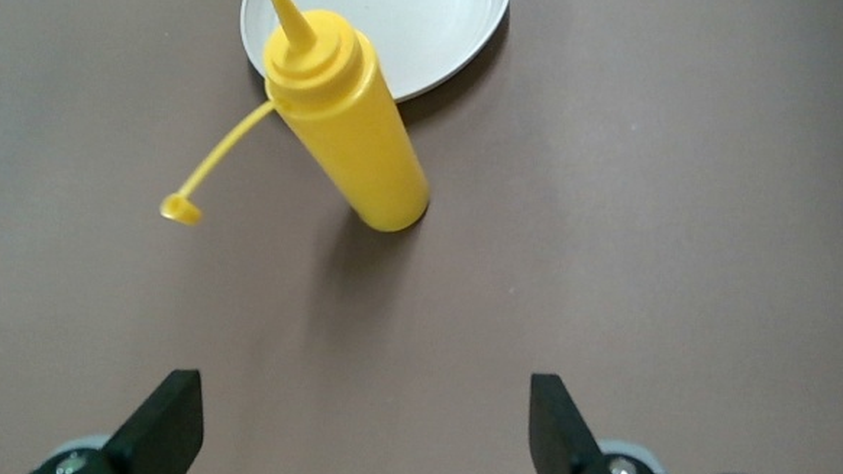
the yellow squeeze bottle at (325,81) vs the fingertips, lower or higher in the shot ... Higher
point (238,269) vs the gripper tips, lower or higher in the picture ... Higher
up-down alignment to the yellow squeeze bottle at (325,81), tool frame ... Up by 9.1 centimetres
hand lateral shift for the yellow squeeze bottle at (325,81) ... Left by 2.0 centimetres
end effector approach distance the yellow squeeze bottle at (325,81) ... 6.1 centimetres
